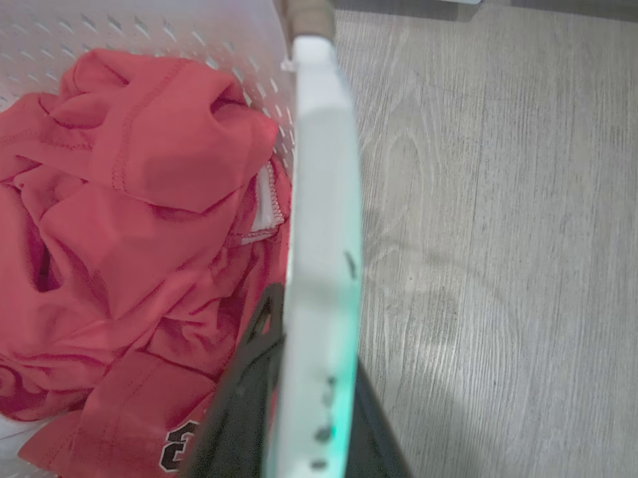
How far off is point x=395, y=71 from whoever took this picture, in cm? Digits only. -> 32.2
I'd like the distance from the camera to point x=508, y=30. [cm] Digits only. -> 32.8
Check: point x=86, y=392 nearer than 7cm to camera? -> No
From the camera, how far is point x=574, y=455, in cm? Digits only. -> 29.0
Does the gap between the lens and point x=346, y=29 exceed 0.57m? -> No
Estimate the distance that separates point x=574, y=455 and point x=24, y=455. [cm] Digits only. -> 40.1
